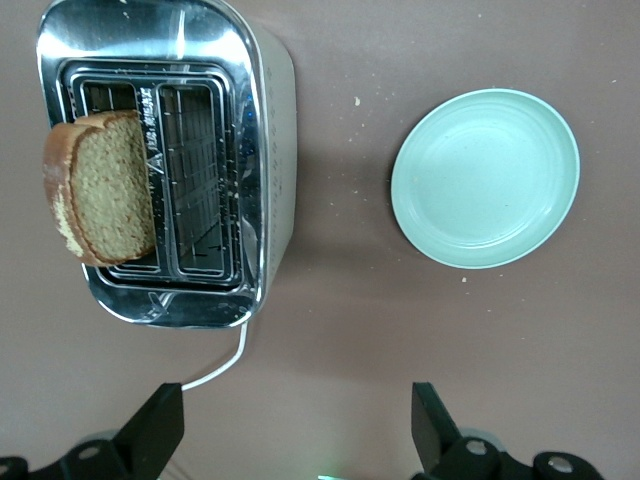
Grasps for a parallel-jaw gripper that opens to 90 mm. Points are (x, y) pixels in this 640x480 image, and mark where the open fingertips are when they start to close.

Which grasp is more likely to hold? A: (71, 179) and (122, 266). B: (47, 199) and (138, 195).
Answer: B

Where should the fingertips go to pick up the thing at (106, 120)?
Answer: [[43, 175], [136, 182]]

